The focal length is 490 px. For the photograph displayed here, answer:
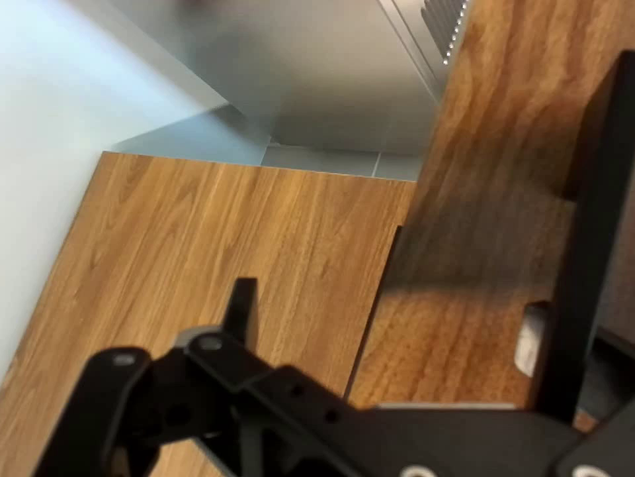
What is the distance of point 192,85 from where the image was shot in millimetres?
857

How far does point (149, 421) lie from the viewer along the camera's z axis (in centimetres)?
10.9

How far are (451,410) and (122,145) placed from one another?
0.80m

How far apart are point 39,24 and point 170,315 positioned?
0.46m

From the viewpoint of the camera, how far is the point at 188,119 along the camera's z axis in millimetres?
886

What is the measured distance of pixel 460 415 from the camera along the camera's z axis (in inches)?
3.76

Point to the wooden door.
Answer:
(503, 146)

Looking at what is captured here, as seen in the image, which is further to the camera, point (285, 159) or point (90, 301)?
point (285, 159)

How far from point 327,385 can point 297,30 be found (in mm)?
397

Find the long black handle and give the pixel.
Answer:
(598, 226)

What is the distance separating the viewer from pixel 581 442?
7.8cm

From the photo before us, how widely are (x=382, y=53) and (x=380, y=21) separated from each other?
0.05 metres

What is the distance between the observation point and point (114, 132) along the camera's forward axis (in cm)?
77.5

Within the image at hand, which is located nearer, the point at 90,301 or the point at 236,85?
the point at 90,301

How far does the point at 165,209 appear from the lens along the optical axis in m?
0.62

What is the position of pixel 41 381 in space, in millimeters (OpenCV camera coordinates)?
(-371, 193, 635)

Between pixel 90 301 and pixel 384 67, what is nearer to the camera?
pixel 384 67

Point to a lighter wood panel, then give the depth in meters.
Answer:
(264, 246), 0.503 meters

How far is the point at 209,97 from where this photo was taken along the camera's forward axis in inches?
35.14

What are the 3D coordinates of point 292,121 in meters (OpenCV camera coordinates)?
(-0.045, -0.201, 0.834)
